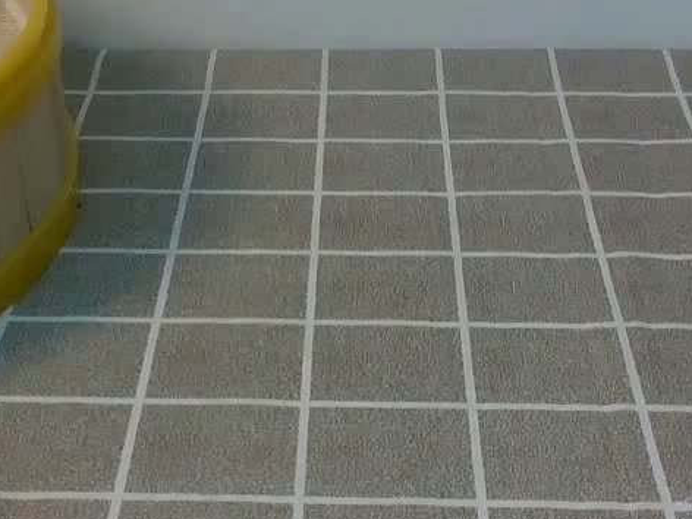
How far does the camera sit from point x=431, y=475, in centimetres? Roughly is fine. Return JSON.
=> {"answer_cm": 35}
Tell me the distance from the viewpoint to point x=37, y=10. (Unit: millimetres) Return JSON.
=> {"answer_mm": 415}
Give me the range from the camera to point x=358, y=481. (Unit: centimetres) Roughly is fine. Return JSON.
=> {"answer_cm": 35}
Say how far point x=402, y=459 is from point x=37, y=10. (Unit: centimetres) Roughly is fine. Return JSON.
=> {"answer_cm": 18}
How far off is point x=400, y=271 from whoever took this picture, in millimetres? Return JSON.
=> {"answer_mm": 433}
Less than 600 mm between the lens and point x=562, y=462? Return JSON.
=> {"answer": true}
